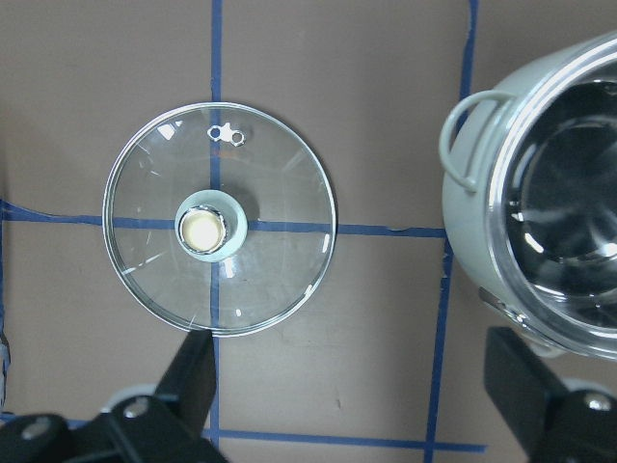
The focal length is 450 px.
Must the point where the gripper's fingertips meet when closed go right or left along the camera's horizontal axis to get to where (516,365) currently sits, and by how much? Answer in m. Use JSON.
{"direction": "right", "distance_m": 0.042}

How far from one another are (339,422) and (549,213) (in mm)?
303

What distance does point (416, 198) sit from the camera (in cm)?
44.7

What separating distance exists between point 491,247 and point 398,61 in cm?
20.9

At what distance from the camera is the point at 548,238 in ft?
1.327

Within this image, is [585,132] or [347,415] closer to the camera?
[585,132]

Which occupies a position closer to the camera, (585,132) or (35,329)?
(585,132)

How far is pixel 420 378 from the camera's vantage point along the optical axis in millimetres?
478

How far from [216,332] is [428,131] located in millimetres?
296

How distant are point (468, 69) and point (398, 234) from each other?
16.9 centimetres

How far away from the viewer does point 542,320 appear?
1.042 feet

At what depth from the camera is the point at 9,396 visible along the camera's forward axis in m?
0.504

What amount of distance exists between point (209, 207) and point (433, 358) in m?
0.277

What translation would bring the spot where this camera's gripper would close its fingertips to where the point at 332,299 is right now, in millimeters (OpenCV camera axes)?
(5, 34, 309)

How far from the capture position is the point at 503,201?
314 mm

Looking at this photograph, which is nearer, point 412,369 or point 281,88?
point 281,88

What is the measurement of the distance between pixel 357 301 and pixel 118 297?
0.253m

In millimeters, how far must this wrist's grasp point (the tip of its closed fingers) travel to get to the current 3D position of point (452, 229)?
257

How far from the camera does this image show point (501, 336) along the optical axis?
0.134 meters

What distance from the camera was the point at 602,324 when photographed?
1.160 feet

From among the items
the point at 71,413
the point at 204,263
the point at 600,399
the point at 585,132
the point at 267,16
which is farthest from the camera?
the point at 71,413

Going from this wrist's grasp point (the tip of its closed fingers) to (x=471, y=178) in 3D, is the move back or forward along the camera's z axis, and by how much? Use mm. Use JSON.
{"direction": "forward", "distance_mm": 165}

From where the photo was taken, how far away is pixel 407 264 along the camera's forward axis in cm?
45.8

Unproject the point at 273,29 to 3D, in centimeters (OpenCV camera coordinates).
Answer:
(-4.1, -18.9, 42.6)

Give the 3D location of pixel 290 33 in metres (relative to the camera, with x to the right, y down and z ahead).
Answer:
(-0.024, -0.186, 0.426)

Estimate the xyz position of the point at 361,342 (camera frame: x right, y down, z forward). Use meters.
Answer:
(0.047, 0.119, 0.475)

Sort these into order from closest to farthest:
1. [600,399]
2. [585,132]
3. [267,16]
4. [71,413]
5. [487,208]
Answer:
[600,399]
[487,208]
[585,132]
[267,16]
[71,413]
